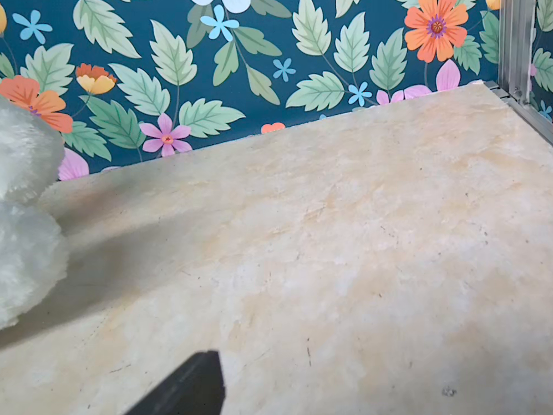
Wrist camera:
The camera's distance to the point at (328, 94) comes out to forty-nine centimetres.
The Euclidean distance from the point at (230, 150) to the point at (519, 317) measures thirty-seven centimetres.
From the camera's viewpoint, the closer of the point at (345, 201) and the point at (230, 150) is the point at (345, 201).
